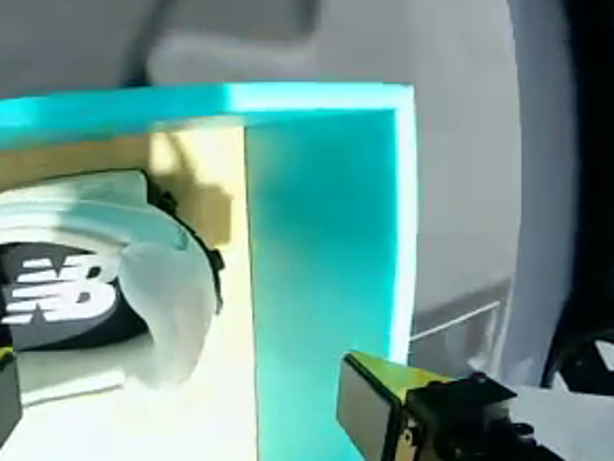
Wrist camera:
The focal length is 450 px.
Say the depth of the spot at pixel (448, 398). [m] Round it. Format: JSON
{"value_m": 0.08}
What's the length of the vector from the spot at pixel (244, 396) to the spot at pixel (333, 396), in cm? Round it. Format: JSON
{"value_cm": 11}
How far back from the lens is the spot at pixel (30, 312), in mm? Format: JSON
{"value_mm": 168}
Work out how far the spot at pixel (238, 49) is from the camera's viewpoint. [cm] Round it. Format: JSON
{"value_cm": 24}
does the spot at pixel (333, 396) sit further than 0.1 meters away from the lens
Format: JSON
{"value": true}
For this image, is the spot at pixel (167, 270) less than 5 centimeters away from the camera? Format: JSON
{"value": false}
